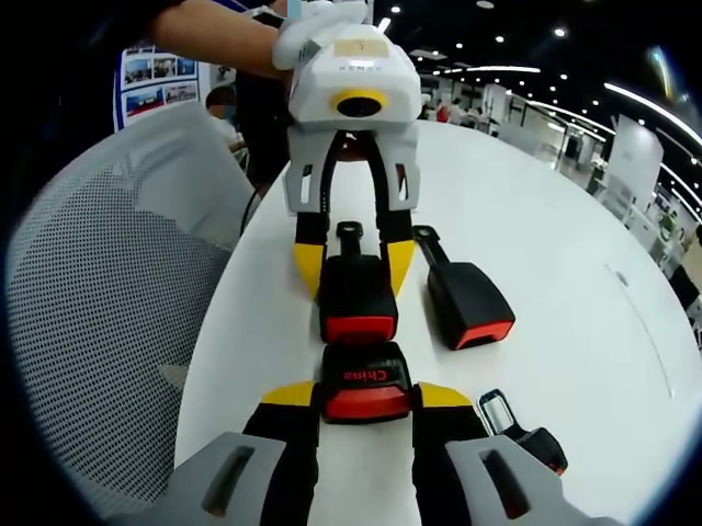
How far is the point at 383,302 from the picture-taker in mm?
150

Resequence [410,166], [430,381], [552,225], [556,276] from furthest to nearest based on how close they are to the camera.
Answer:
[552,225]
[556,276]
[410,166]
[430,381]

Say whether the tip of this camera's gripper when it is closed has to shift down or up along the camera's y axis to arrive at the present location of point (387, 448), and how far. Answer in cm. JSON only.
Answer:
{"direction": "down", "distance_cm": 4.1}

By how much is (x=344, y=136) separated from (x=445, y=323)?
0.16 m

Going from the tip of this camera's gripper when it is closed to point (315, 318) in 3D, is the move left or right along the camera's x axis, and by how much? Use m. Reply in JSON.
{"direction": "left", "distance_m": 0.037}

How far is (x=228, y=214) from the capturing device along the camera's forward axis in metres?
0.27

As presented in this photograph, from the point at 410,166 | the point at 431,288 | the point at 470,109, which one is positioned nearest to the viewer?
the point at 410,166

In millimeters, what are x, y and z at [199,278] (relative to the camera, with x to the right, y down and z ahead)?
(-173, 8, 211)

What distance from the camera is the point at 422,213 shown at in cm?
29.6

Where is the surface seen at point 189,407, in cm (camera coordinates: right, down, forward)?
(-11.9, 9.6, 11.0)

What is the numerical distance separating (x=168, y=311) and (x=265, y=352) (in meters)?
0.11

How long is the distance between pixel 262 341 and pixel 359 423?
9.1cm

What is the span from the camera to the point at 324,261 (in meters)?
0.18

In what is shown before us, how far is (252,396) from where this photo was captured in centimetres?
12.6

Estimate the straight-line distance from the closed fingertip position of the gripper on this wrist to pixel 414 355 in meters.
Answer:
0.04

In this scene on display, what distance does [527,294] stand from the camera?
19.1cm

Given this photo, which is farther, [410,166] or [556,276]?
[556,276]

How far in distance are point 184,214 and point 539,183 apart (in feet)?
2.63

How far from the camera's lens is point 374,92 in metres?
0.09

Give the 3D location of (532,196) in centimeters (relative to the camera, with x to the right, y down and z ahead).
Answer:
(39.1, -16.9, 39.6)

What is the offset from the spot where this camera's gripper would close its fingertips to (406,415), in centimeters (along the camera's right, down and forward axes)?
(2.4, 2.2, -1.1)

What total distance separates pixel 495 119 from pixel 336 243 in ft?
19.73

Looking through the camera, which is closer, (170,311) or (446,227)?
(170,311)

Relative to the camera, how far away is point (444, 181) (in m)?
0.39

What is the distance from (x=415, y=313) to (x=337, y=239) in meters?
0.12

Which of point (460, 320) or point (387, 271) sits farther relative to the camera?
point (387, 271)

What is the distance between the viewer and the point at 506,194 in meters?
0.38
